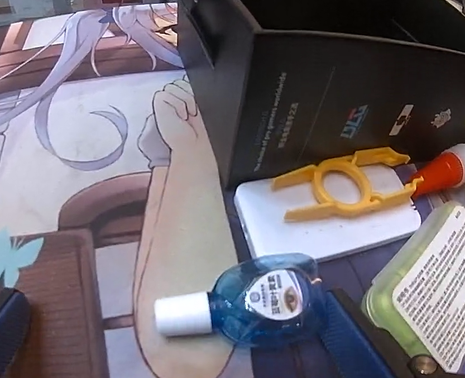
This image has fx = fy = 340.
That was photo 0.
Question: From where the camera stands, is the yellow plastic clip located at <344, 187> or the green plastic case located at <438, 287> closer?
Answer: the green plastic case

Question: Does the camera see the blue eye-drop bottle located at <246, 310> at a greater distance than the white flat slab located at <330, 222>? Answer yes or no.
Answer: no

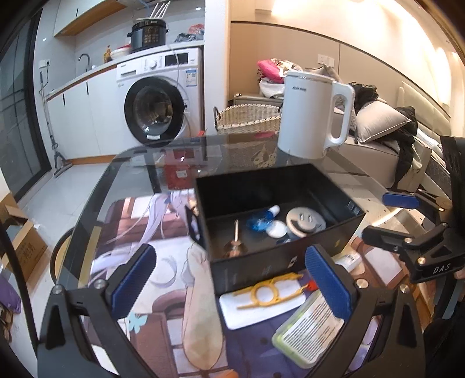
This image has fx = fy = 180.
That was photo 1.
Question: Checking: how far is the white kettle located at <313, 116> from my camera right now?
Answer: 38.7 cm

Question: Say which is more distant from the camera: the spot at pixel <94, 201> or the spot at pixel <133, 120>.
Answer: the spot at pixel <133, 120>

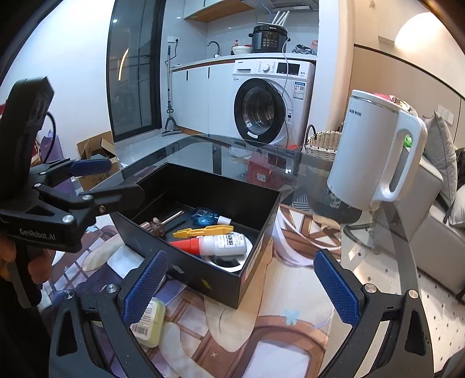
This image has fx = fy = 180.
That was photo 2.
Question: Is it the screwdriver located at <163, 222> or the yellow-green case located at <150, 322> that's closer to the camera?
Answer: the yellow-green case

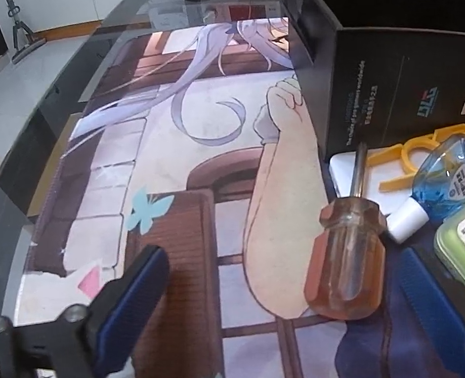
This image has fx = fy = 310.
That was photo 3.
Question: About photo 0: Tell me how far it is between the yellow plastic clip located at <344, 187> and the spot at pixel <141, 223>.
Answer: 9.3 cm

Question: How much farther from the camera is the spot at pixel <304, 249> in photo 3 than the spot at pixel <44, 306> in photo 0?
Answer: 2.6 cm

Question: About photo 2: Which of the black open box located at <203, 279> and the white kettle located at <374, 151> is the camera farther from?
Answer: the white kettle

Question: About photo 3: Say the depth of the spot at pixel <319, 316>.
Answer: 11.4 cm

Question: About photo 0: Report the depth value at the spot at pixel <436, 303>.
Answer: 11.6 cm

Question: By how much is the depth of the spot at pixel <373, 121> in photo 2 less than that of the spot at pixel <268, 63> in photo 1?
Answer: 86.1 cm

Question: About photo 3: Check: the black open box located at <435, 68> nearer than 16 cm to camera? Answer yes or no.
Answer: yes

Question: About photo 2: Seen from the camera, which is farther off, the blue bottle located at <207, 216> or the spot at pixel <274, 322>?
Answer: the blue bottle located at <207, 216>

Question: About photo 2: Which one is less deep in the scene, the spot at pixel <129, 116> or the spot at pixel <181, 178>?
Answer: the spot at pixel <181, 178>

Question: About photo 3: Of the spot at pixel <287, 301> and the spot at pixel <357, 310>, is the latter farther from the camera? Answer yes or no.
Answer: no

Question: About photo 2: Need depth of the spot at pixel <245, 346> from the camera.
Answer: 13.3 cm

